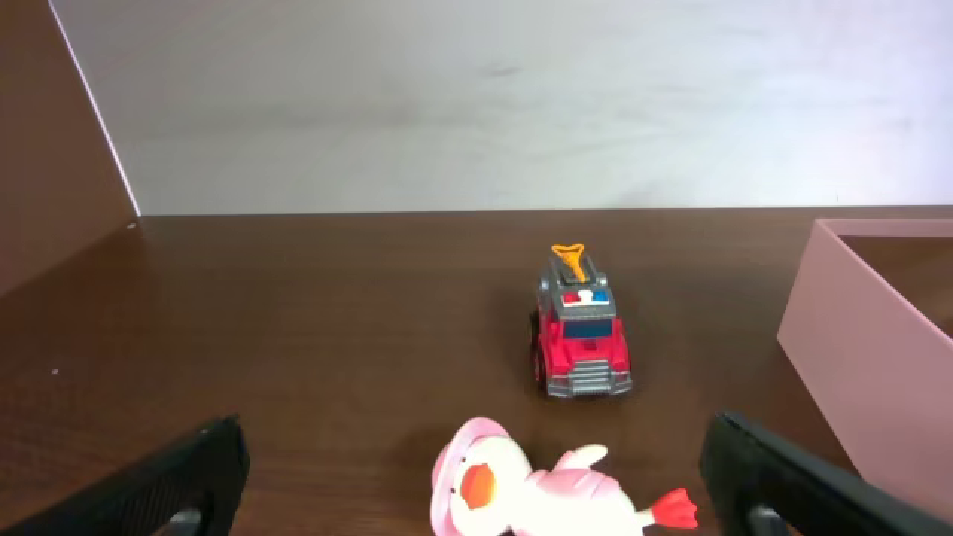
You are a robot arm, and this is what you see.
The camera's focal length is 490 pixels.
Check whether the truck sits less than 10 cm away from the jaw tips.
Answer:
No
